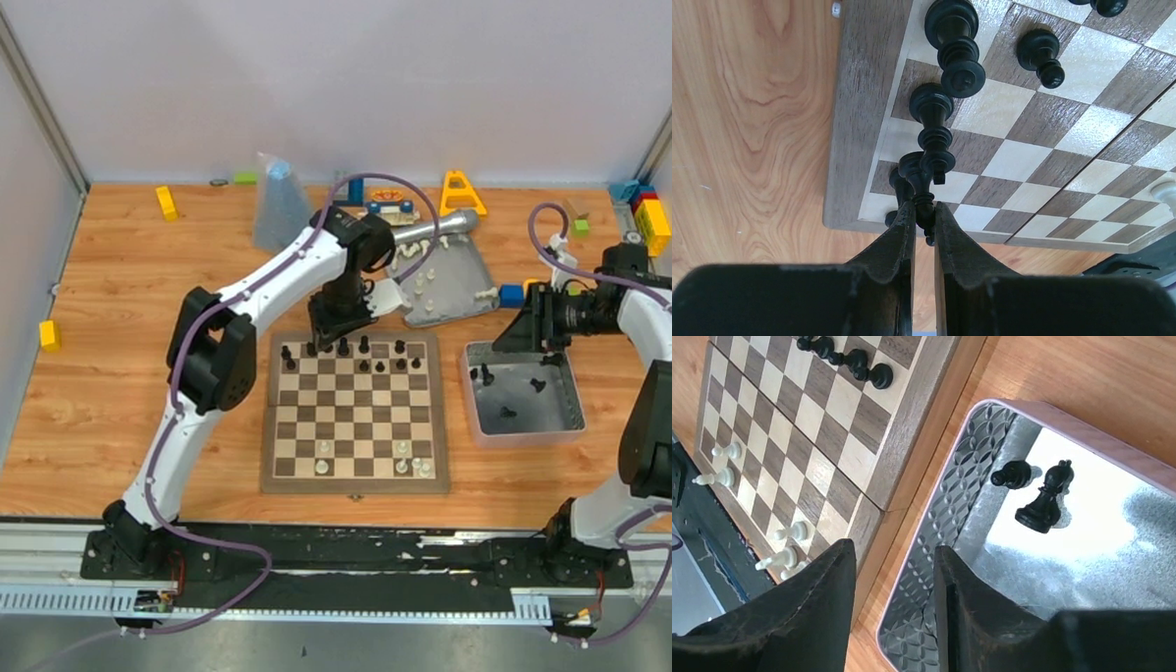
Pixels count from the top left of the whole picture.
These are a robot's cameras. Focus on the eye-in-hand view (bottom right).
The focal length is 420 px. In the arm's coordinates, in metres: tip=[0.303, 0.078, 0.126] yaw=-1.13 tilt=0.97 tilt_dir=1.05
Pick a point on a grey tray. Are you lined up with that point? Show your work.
Grey tray: pixel (959, 503)
Going straight down, the gripper lands at: (1014, 516)
Gap right in the picture ≈ -0.036 m
Gap up in the picture ≈ 0.004 m
Picture right, in the arm's axes = (cos(yaw), sin(yaw)) = (cos(-1.13), sin(-1.13)) = (0.427, -0.904)
Picture up, in the arm's axes = (-sin(yaw), cos(yaw)) = (0.904, 0.427)
Move = gap right × picture right + gap up × picture up = -0.036 × (0.427, -0.904) + 0.004 × (0.904, 0.427) = (-0.012, 0.034) m
New position = tip + move = (0.303, 0.078) + (-0.012, 0.034) = (0.291, 0.112) m
Distance to move = √((-0.012)² + 0.034²) = 0.036 m
Lined up (within 0.02 m)? 0.036 ≥ 0.02, so no
